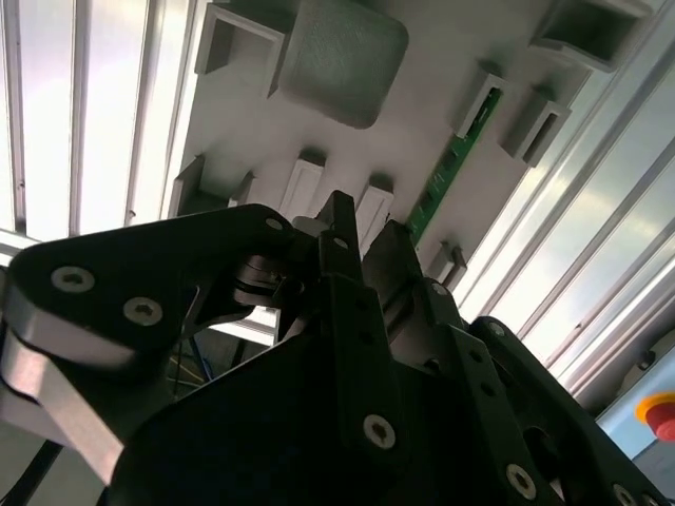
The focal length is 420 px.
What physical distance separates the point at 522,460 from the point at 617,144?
0.835 feet

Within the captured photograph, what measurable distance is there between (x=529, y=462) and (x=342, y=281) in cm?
5.1

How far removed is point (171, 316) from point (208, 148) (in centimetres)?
21.3

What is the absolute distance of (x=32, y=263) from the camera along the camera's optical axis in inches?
2.76

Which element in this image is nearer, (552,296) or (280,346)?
(280,346)

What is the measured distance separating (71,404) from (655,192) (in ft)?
1.084

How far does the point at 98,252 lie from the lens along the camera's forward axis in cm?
7.8

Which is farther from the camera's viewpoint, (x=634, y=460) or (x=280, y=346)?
(x=634, y=460)

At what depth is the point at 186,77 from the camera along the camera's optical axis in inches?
9.84

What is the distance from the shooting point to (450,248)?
29.4cm

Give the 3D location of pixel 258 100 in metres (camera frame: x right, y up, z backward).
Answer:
(-0.046, 0.089, -0.247)

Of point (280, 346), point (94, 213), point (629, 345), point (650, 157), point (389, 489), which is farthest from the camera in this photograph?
point (629, 345)

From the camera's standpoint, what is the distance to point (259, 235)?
10.7 cm

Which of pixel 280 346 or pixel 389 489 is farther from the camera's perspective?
pixel 280 346

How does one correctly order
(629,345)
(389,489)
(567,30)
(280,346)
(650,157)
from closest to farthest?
(389,489) < (280,346) < (567,30) < (650,157) < (629,345)

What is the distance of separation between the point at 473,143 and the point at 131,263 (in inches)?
7.70

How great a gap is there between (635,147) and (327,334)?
26.8cm

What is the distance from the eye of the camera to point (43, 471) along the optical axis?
40.05 inches

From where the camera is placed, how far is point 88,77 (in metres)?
0.253

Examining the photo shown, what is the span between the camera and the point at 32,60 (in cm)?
24.9

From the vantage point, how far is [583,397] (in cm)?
37.4

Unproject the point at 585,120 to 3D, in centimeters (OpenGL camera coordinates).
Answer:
(15.1, 7.8, -25.0)

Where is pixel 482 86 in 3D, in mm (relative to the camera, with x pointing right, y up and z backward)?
(76, 85, -216)
